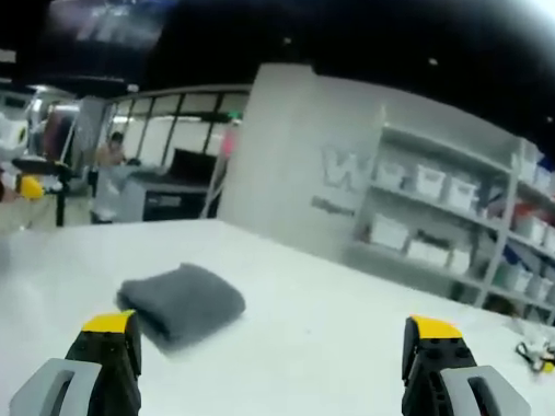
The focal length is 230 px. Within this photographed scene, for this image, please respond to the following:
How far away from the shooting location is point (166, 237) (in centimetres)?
75.1

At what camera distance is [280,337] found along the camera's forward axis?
0.397 metres

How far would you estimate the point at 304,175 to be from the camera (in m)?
3.002

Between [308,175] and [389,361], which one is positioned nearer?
[389,361]

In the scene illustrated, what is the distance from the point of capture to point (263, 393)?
24.6 cm

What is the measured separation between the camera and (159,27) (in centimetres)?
47.2

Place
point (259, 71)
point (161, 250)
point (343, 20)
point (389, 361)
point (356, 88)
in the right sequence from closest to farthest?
1. point (389, 361)
2. point (161, 250)
3. point (343, 20)
4. point (356, 88)
5. point (259, 71)

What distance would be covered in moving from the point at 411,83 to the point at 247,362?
11.541ft

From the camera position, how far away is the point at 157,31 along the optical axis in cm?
47.3

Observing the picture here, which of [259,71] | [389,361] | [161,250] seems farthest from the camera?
[259,71]

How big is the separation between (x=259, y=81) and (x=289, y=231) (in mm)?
2344

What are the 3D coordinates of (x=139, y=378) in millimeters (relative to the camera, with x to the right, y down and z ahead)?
(-176, 222, 199)

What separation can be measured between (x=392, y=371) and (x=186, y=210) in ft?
9.441

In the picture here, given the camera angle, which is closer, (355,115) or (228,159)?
(355,115)

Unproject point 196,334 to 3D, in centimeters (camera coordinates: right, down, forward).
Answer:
(-13.1, 20.9, 32.3)

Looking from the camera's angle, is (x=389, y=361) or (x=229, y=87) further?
(x=229, y=87)

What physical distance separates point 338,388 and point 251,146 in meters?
3.202

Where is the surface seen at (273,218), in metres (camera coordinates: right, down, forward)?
(-0.058, 0.141, 3.131)

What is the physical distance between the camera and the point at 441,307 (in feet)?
2.291

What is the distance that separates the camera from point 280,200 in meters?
3.098

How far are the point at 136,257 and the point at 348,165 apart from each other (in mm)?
2732

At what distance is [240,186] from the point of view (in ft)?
10.708

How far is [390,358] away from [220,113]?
422.3 centimetres
